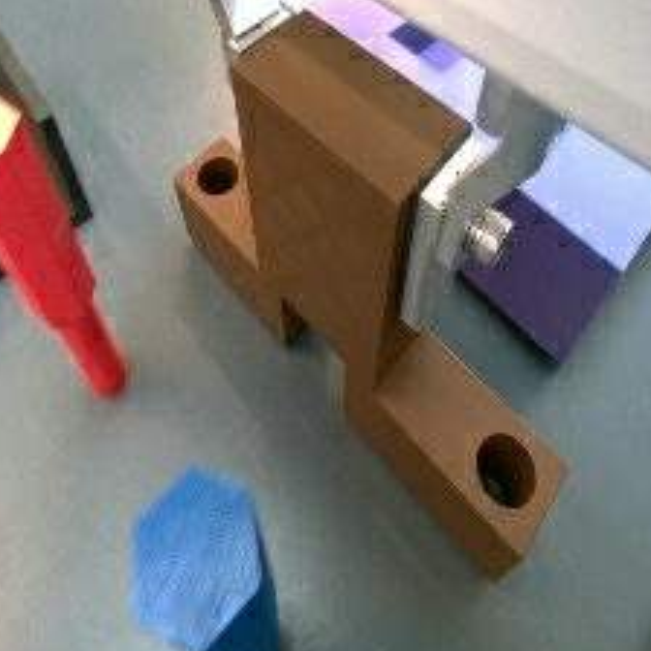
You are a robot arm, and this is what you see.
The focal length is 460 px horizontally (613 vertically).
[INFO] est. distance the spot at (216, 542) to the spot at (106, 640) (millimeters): 114
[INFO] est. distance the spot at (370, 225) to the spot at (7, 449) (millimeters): 167
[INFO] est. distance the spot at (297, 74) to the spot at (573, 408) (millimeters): 157
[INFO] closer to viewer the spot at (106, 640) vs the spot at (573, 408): spot at (106, 640)
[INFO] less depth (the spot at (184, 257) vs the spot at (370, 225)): spot at (370, 225)
